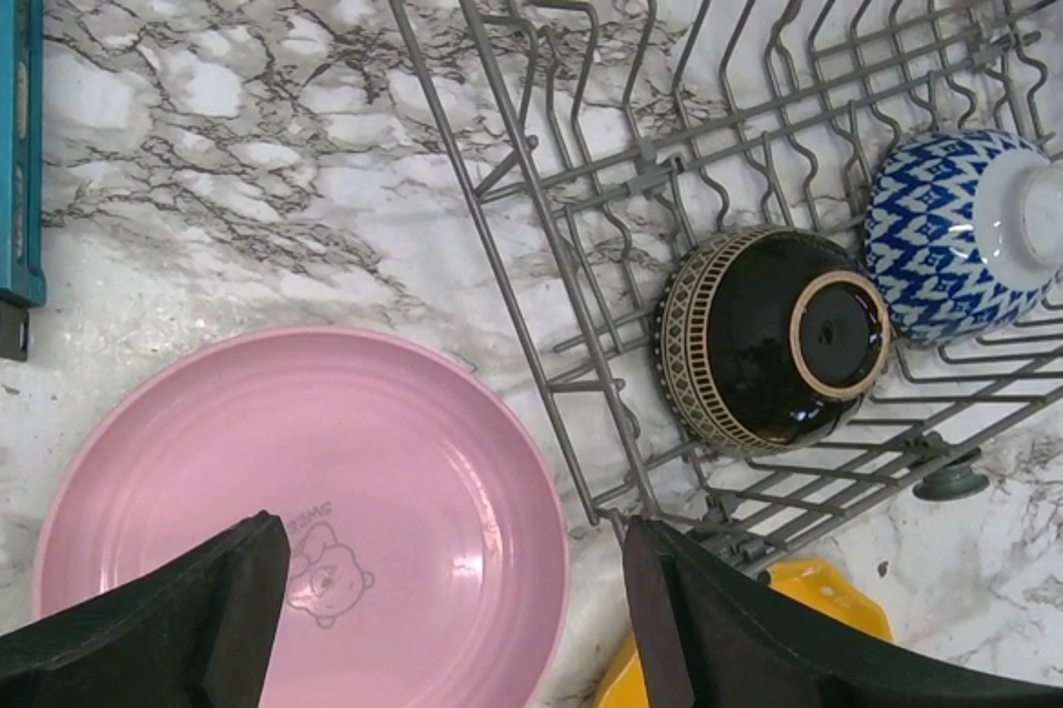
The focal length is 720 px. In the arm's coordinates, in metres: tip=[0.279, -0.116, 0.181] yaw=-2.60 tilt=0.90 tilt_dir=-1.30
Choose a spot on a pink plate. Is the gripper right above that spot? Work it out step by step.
Pink plate: at (414, 495)
Spot straight below the gripper: (349, 484)
Gap right in the image: about 0.027 m
Gap up in the image: about -0.006 m
Image right, in the arm's axes = (cos(yaw), sin(yaw)) = (cos(-2.60), sin(-2.60)) = (-0.857, -0.516)
Image up, in the arm's axes = (-sin(yaw), cos(yaw)) = (0.516, -0.857)
Move = gap right * image right + gap up * image up = 0.027 * (-0.857, -0.516) + (-0.006) * (0.516, -0.857) = (-0.026, -0.009) m
New position = tip + move = (0.279, -0.116) + (-0.026, -0.009) = (0.253, -0.125) m
Length of the move = sqrt((-0.026)^2 + (-0.009)^2) = 0.028 m
Lined up (within 0.02 m)? 0.028 >= 0.02, so no
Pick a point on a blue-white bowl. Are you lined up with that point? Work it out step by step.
Blue-white bowl: at (963, 226)
Spot straight below the gripper: (349, 484)
Gap right in the image: about 0.286 m
Gap up in the image: about 0.121 m
Image right, in the arm's axes = (cos(yaw), sin(yaw)) = (cos(-2.60), sin(-2.60)) = (-0.857, -0.516)
Image up, in the arm's axes = (-sin(yaw), cos(yaw)) = (0.516, -0.857)
Move = gap right * image right + gap up * image up = 0.286 * (-0.857, -0.516) + 0.121 * (0.516, -0.857) = (-0.183, -0.251) m
New position = tip + move = (0.279, -0.116) + (-0.183, -0.251) = (0.096, -0.367) m
Length of the move = sqrt((-0.183)^2 + (-0.251)^2) = 0.311 m
Lined up (within 0.02 m)? 0.311 >= 0.02, so no
